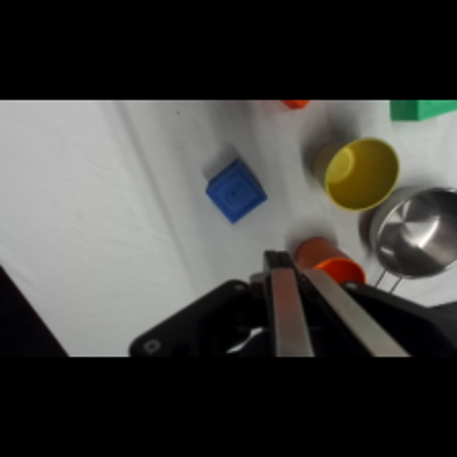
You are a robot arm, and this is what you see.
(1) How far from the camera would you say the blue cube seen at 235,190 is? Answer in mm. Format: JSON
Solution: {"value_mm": 306}
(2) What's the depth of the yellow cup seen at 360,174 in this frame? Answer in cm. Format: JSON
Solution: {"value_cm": 32.6}
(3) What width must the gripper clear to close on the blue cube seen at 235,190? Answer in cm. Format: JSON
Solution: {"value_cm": 5.5}
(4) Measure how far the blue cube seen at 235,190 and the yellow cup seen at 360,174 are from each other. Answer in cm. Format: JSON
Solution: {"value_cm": 16.8}
